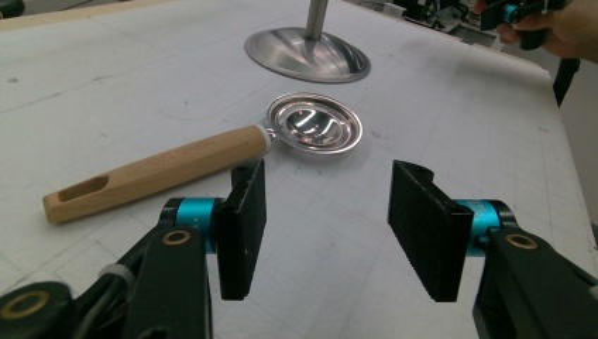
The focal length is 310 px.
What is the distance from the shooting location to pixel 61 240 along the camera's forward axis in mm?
142

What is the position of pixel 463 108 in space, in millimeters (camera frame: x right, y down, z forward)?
(178, -67, 330)

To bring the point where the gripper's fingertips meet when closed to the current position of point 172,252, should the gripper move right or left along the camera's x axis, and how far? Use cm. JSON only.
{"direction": "left", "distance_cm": 3.6}

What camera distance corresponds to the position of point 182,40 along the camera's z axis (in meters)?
0.339

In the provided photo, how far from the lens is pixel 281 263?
0.502 ft

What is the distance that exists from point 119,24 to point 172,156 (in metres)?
0.261

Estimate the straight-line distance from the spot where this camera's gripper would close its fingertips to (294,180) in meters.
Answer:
0.089

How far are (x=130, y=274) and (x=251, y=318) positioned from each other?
7.9cm

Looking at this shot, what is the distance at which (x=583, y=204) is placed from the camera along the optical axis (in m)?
0.236

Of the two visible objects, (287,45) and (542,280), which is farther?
(287,45)

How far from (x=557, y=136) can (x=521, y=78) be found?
163 mm

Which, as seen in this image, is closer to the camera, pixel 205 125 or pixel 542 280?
pixel 542 280

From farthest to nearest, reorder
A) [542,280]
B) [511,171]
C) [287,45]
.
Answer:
[287,45] → [511,171] → [542,280]

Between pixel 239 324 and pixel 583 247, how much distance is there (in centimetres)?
22.4

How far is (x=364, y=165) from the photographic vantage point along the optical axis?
0.738 ft

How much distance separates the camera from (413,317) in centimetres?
14.4

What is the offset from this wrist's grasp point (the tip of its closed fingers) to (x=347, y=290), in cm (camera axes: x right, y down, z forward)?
(1.4, 5.1, 3.5)

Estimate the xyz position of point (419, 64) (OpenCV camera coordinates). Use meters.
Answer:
(0.162, -0.142, 0.410)

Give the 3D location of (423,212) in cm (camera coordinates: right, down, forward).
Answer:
(3.4, 1.2, 8.3)

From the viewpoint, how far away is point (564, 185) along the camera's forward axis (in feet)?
0.823

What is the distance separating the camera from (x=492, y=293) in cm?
6.6

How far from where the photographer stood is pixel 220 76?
290 millimetres

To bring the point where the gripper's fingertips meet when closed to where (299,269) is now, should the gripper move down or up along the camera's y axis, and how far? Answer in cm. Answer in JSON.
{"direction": "down", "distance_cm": 4.2}

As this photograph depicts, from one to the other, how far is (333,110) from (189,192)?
0.448ft

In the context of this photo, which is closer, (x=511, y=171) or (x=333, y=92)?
(x=511, y=171)

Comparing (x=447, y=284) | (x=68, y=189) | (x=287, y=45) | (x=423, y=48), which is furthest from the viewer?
(x=423, y=48)

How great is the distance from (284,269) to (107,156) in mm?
130
